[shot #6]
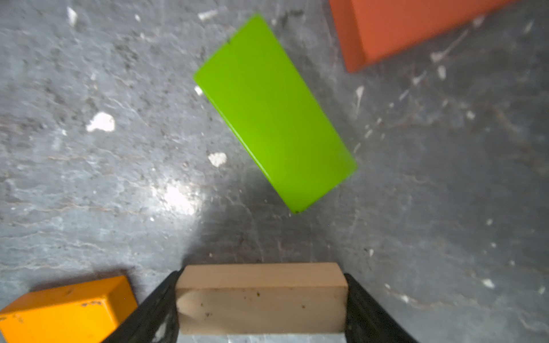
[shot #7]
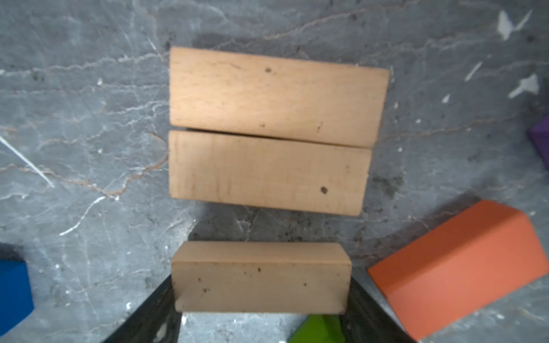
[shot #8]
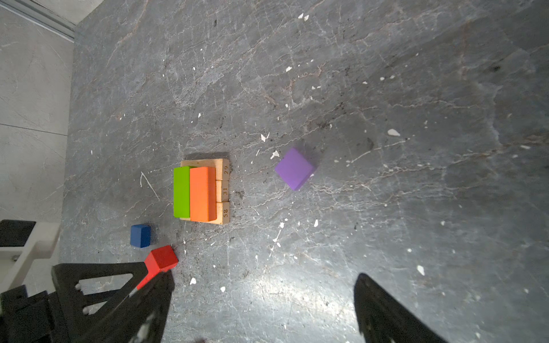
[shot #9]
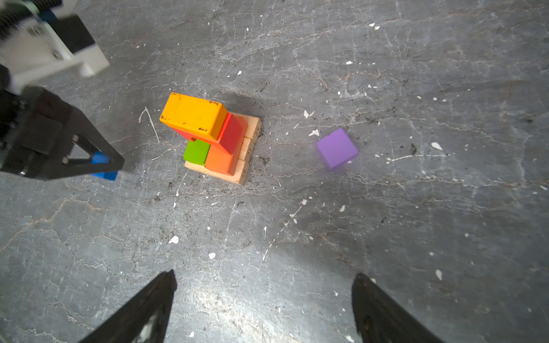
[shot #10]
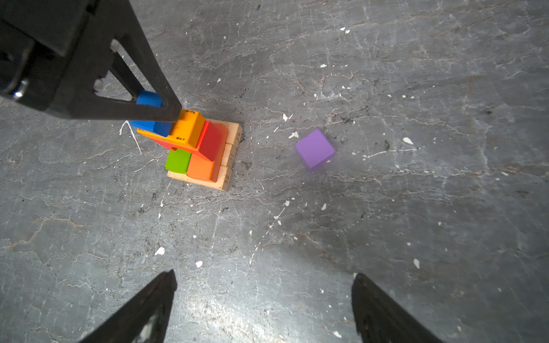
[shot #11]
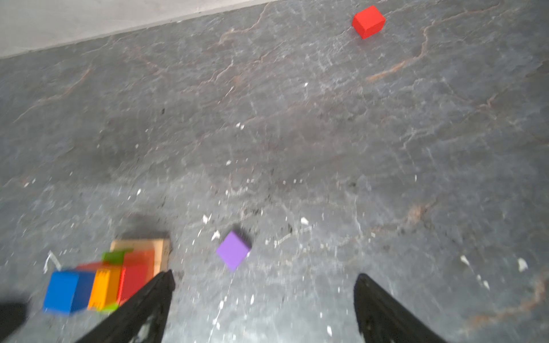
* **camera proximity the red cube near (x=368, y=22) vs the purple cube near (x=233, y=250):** The purple cube.
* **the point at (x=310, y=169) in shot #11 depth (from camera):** 24.3cm.
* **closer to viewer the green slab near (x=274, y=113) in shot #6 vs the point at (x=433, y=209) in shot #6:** The green slab near (x=274, y=113) in shot #6.
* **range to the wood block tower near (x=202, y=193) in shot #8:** 22.4cm.
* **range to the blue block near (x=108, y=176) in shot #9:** 24.1cm.
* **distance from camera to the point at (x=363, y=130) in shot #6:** 8.1cm.
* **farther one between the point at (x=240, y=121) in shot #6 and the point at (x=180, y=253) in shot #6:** The point at (x=180, y=253) in shot #6.
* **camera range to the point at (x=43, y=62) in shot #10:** 8.1cm.
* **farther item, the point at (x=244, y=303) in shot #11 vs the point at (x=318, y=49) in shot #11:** The point at (x=318, y=49) in shot #11.
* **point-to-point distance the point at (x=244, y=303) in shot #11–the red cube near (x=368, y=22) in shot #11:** 37.5cm.
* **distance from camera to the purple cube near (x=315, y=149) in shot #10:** 19.2cm.
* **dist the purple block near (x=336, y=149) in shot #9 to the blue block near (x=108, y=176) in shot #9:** 27.3cm.
